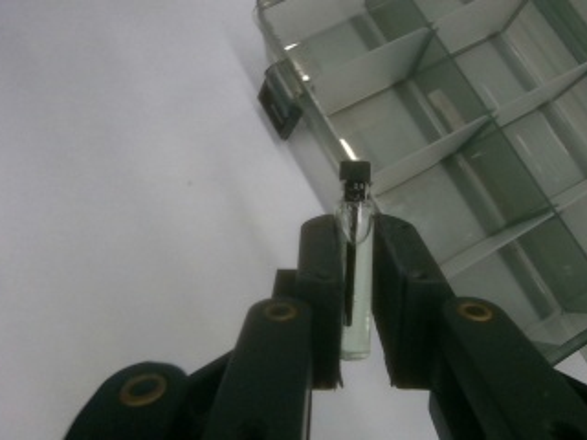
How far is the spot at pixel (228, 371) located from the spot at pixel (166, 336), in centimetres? ~14.6 cm
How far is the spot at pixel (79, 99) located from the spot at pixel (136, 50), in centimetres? ~4.0 cm
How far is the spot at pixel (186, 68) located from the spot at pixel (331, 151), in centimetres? ~9.7 cm
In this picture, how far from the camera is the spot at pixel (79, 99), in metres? ~0.212 m
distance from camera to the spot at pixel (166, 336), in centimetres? ~18.8 cm
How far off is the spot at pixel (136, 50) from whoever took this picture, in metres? ~0.218 m
